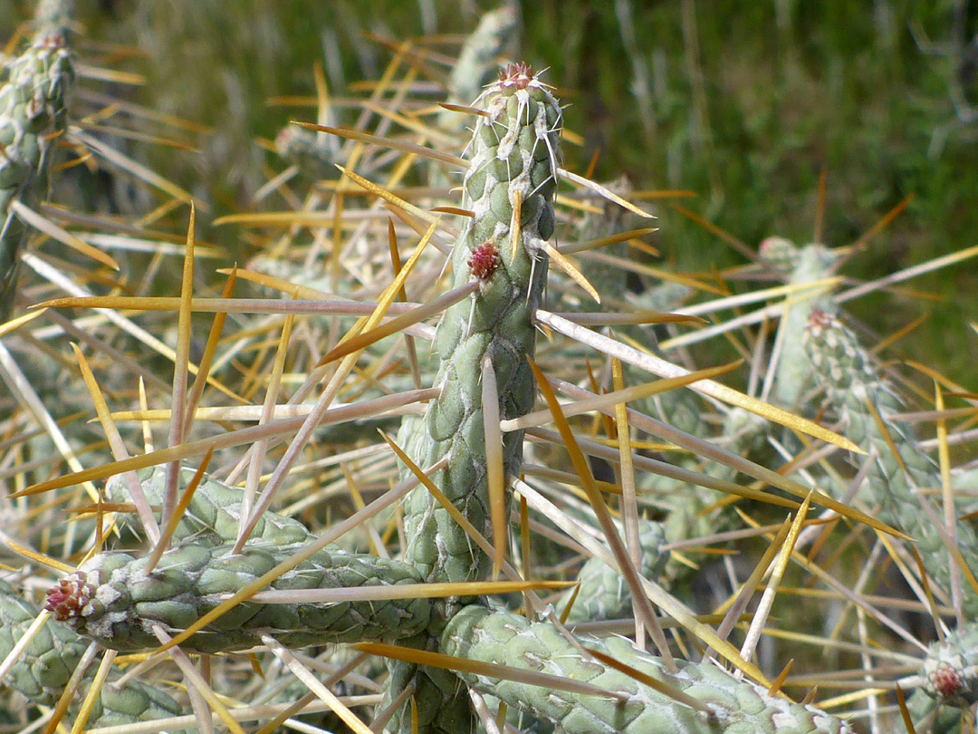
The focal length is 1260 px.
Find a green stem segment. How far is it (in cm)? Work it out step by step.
Location: (217, 575)
Edges: (50, 596), (428, 602)
Span in pixels = sqrt((428 - 50)^2 + (602 - 596)^2) = 378 px
Physical span ≈ 4.1 cm
Distance from the camera = focal length * physical span / span in pixels = 1260 * 4.1 / 378 = 13.7 cm
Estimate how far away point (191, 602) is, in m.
0.134
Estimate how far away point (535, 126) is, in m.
0.143
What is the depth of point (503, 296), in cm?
14.3
